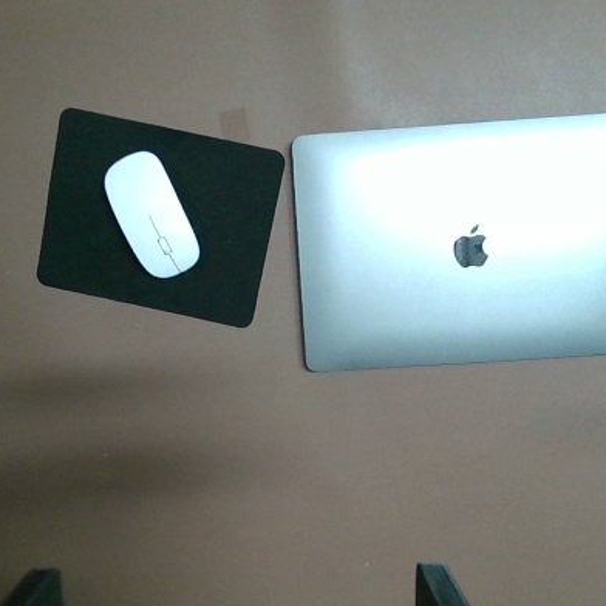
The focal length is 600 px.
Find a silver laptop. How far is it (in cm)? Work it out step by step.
Location: (480, 241)
Endpoints: (466, 123), (481, 361)
Apparent span = √((481 - 466)² + (361 - 123)²) = 238 px
True span ≈ 20.9 cm
Distance = focal length · true span / apparent span = 600 · 20.9 / 238 = 52.7 cm
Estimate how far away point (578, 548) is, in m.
0.58
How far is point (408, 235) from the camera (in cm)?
52.9
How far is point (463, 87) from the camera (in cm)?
51.3
